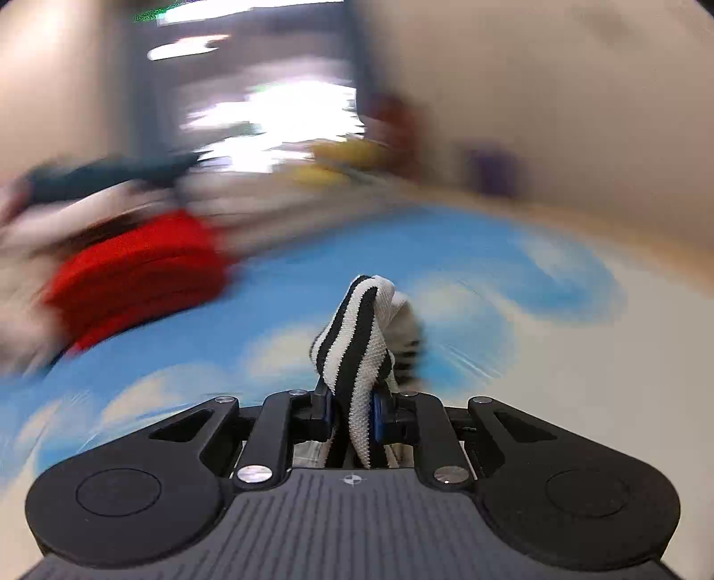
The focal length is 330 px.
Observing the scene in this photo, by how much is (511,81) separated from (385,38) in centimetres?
86.7

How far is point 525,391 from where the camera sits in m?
0.35

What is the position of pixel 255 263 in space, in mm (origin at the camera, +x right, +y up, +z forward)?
(-335, 127, 1090)

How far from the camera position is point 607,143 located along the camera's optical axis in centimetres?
80.5

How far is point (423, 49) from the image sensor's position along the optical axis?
4.258ft

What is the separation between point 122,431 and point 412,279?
628 millimetres

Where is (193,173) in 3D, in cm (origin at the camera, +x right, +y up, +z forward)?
(-51.1, 40.8, 92.1)

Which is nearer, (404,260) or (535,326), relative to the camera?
(535,326)

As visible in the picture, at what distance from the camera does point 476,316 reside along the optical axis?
20.44 inches

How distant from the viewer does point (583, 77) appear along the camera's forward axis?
751 millimetres

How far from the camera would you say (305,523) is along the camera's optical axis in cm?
4.5

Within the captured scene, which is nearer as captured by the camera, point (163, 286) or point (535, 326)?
point (535, 326)

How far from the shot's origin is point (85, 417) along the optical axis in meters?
0.46

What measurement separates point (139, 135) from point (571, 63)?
218.5 cm

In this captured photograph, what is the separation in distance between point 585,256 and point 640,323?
27.7 cm

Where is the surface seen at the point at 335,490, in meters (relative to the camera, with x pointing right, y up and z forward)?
(-0.003, -0.034, 0.053)

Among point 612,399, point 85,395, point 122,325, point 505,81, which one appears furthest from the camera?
point 505,81

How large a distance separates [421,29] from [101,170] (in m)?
1.56

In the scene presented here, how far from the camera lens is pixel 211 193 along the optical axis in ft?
4.23

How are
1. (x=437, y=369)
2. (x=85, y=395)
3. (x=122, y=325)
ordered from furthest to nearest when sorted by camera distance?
(x=122, y=325) > (x=85, y=395) > (x=437, y=369)

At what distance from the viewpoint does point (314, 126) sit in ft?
6.83

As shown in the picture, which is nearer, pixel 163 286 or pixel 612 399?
pixel 612 399

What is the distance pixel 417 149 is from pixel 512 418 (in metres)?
1.63
